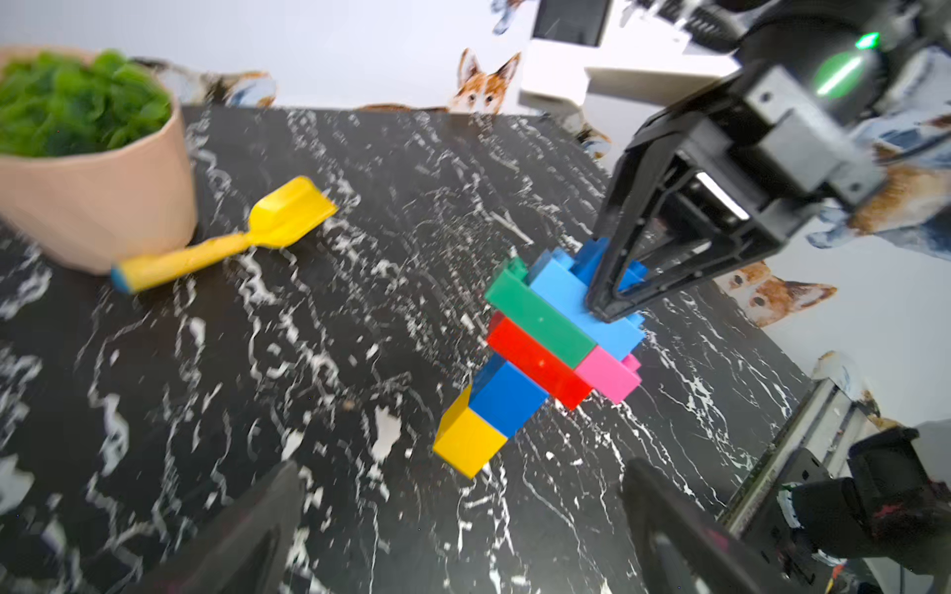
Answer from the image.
1. Estimate depth: the yellow brick at pixel 467,442. Answer in a sentence.
The yellow brick at pixel 467,442 appears at a camera distance of 21.6 cm.
2. Left or right of the claw is the blue brick at pixel 507,396? Answer in a sentence.
The blue brick at pixel 507,396 lies to the gripper's right.
